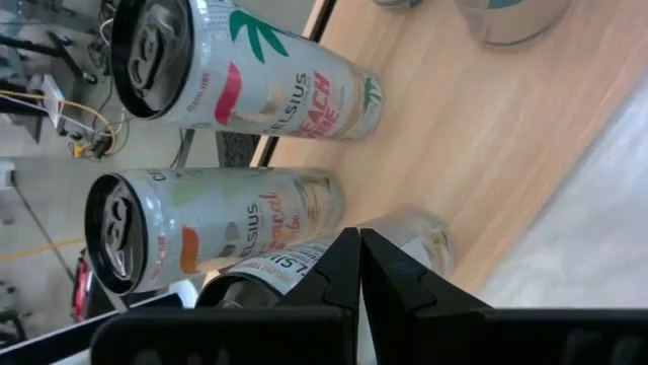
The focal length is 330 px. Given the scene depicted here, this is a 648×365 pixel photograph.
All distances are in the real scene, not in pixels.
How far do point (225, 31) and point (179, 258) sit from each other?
0.094 m

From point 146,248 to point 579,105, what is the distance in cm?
23.1

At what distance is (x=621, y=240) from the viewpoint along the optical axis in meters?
0.209

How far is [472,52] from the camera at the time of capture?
209 mm

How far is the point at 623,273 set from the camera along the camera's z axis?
0.208 meters

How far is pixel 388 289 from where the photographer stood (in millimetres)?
71

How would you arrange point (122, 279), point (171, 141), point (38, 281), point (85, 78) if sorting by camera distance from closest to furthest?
point (122, 279)
point (171, 141)
point (85, 78)
point (38, 281)

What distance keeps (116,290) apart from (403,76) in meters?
0.212

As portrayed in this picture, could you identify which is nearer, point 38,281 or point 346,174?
point 346,174

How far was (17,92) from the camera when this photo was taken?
76.49 inches

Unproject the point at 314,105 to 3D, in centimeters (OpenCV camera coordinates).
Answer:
(-0.7, -4.1, 17.0)

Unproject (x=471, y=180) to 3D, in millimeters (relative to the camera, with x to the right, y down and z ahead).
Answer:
(94, -3, 212)

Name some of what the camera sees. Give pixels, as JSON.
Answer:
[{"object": "pale can", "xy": [296, 263]}]

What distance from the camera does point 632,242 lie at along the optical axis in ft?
0.676

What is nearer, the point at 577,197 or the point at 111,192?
the point at 111,192

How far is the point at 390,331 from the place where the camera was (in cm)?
7.1

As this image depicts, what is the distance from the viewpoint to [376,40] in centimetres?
24.3

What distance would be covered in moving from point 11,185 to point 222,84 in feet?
10.755
